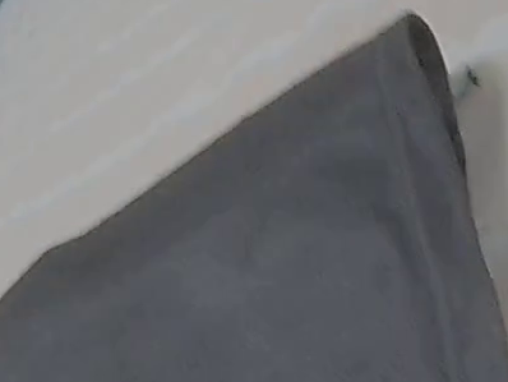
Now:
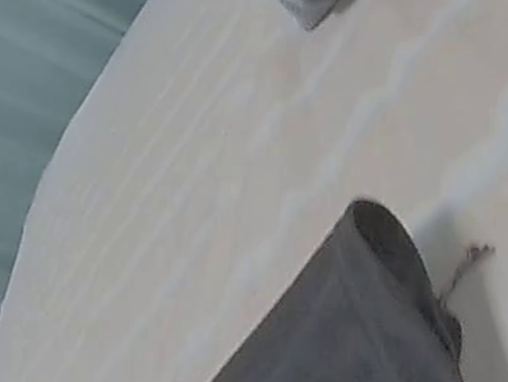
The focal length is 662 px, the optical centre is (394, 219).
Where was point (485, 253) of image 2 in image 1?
[498, 100]
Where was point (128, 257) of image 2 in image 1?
[136, 16]
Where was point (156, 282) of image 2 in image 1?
[160, 45]
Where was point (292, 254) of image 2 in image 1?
[311, 53]
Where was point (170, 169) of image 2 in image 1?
out of view
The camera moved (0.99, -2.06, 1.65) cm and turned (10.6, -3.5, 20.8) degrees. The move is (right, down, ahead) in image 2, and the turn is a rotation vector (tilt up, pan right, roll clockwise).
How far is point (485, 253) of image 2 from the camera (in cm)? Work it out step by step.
Match in image 1: (498, 100)
Lens distortion: small
Without the rotation = (498, 100) rotated by (-10.6, 3.5, -20.8) degrees = (510, 185)
Shift in y = 185 - 253 = -68 px
Pixels from centre = 185 - 219 = -34 px
Depth = (focal length * move down - pixels from centre * move ahead) / shift = (662 * (-2.06) - (-34) * 1.65) / (-68) = (-1363.72 - (-56.1)) / (-68) = -1307.62 / (-68) = 19.2 cm
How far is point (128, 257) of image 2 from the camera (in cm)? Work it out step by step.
Match in image 1: (136, 16)
Lens distortion: too large to triangulate
Depth by eye: about 49.2 cm
